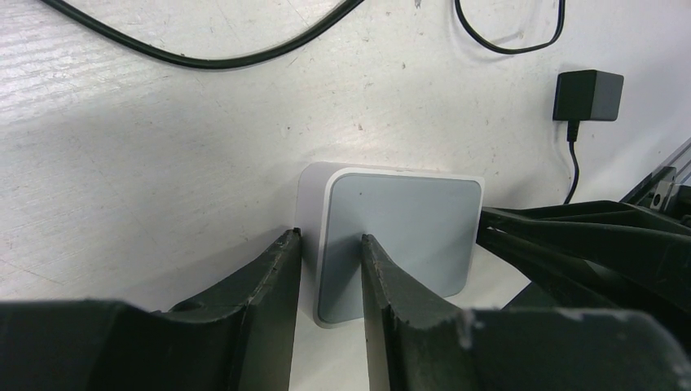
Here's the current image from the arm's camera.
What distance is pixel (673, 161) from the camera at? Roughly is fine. ~46 centimetres
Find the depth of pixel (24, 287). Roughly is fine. ~11 centimetres
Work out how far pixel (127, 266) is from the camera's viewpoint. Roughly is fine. ~12 centimetres
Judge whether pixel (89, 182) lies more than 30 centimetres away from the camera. no
